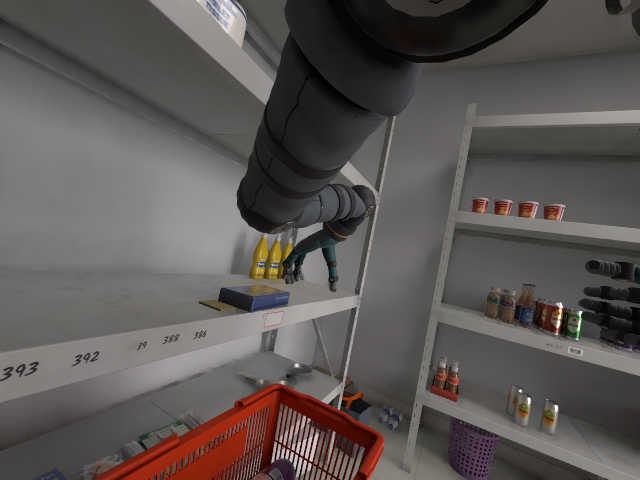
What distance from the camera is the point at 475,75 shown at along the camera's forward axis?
6.808 ft

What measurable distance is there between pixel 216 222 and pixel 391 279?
4.636 ft

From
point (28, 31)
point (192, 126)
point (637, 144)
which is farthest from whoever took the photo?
point (637, 144)

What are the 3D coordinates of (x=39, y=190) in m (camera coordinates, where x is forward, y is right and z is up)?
(0.720, -0.716, 0.126)

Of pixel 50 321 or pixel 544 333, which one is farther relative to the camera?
pixel 544 333

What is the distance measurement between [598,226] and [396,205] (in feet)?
3.836

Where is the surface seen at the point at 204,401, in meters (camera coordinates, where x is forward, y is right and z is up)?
(1.057, -0.432, -0.604)

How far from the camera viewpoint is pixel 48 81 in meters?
0.704

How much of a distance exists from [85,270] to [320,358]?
188.0 centimetres

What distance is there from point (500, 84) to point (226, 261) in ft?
7.206

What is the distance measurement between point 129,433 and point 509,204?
1875mm

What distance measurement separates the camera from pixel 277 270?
142.1 cm

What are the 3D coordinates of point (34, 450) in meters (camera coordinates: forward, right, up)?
(0.715, -0.723, -0.533)

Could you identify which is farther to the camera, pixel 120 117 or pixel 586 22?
pixel 586 22

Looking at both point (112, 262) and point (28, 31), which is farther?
point (112, 262)

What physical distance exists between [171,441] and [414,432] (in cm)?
140.7

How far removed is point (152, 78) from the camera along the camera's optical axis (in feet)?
2.288

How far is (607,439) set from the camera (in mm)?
1396

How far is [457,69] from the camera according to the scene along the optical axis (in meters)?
2.137

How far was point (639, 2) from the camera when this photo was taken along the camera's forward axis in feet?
0.303

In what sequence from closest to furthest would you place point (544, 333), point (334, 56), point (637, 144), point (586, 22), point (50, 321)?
point (334, 56) < point (50, 321) < point (544, 333) < point (637, 144) < point (586, 22)

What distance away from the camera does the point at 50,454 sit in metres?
0.713

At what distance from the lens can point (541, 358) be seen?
171.0 centimetres
